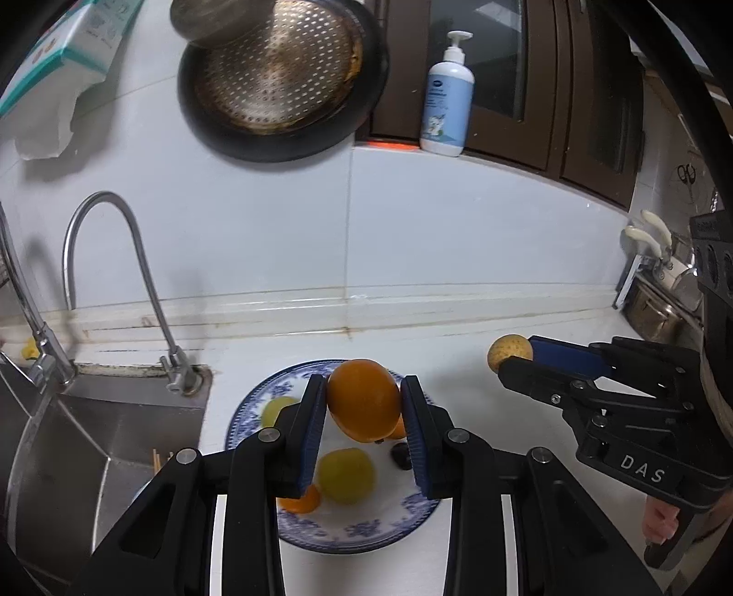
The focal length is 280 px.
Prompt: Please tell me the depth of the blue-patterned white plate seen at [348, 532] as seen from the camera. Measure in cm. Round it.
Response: 17 cm

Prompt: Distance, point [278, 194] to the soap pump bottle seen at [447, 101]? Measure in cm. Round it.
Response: 24 cm

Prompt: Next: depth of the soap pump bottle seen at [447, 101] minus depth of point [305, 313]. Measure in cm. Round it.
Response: -11 cm

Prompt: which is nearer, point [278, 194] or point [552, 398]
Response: Point [552, 398]

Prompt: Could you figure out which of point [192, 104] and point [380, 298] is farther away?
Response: Point [380, 298]

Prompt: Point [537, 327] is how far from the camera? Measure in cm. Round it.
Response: 44 cm

